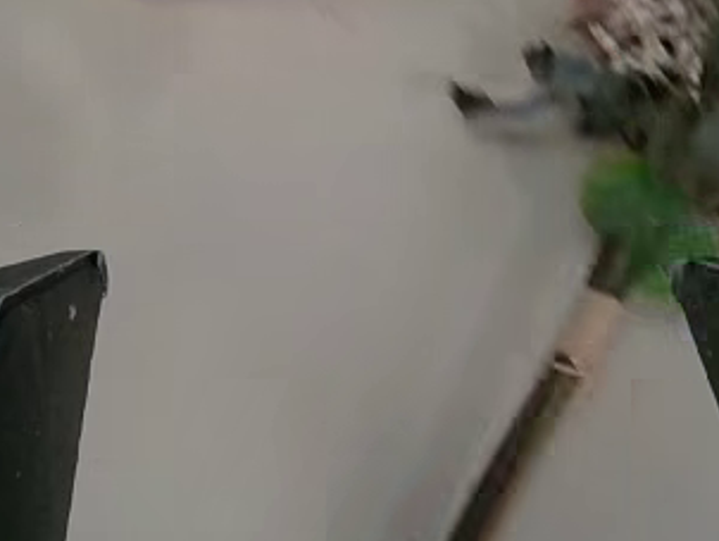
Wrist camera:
From the look of it, pixel 279,427 is 25 centimetres from the camera.
The real-world distance between pixel 279,480 and the stem located at 515,465 is approximately 6 centimetres.
The distance from the camera to the stem located at 515,465 is 25 centimetres.
In the real scene, pixel 379,32 and pixel 348,375 are separated by 11 centimetres, point to point.
The difference in camera distance, pixel 379,32 minus pixel 348,375, is 4 centimetres.
